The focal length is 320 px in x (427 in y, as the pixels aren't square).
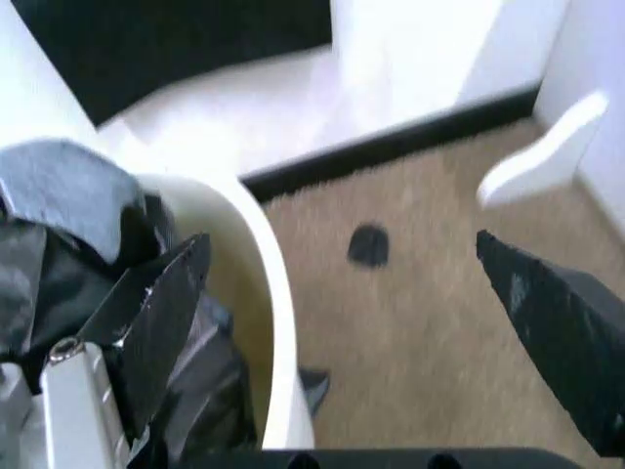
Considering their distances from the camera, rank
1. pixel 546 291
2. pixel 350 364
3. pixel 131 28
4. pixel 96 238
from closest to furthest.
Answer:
1. pixel 546 291
2. pixel 96 238
3. pixel 131 28
4. pixel 350 364

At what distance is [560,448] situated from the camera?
347mm

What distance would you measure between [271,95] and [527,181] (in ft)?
1.286

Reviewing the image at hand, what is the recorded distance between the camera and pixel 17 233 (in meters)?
0.210

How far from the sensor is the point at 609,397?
7.0cm

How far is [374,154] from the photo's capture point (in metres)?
0.549

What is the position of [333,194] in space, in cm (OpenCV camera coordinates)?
(4.3, -5.4, 55.4)

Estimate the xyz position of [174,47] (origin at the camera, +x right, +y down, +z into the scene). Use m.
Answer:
(-0.153, -0.161, 0.360)

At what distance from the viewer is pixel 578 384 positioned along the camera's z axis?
0.256ft

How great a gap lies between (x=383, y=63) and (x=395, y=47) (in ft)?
0.075

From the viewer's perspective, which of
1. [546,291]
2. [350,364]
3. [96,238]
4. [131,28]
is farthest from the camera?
[350,364]

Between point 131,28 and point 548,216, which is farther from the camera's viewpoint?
point 548,216

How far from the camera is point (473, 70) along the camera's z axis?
1.590 ft

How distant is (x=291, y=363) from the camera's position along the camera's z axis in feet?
0.498

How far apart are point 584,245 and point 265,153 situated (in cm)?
47.6

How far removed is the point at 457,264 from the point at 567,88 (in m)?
0.271

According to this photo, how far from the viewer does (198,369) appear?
0.547 ft

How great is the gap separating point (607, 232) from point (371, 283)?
335mm

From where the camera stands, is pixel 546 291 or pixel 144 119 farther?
pixel 144 119

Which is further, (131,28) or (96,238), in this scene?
(131,28)

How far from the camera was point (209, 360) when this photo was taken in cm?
16.9

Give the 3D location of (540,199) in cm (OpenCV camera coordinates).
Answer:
(35.6, -4.2, 48.2)

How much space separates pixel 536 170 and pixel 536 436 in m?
0.276
